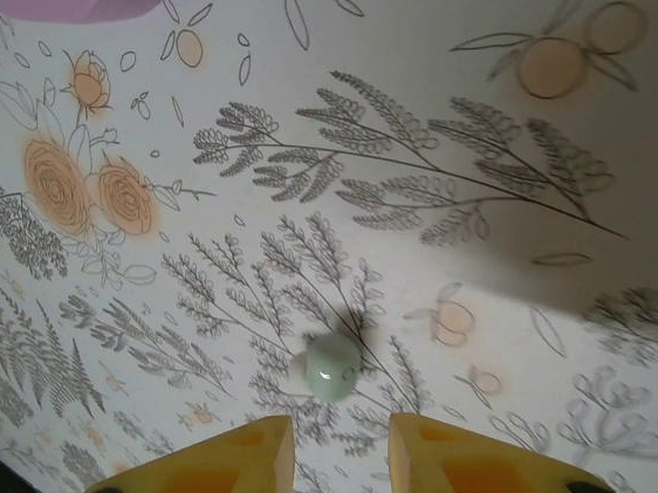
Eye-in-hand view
[request] How far to the side of the end effector does the pink case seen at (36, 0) lie (cm)? Write numbers in words.
[reply] Seven centimetres to the left
[request] How far should I advance the hand so its fingertips are level with the pink case (cm)? Write numbers in words.
[reply] Five centimetres
